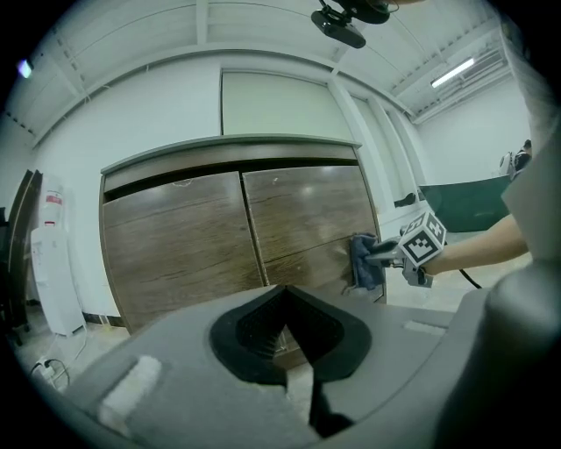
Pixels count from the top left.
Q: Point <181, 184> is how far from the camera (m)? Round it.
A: 0.23 meters
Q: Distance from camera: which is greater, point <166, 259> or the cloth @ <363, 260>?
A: The cloth @ <363, 260>
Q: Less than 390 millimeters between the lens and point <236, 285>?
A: Yes
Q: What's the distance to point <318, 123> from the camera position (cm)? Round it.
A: 124 centimeters
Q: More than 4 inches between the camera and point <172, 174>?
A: Yes
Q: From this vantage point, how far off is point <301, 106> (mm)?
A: 1198 millimeters
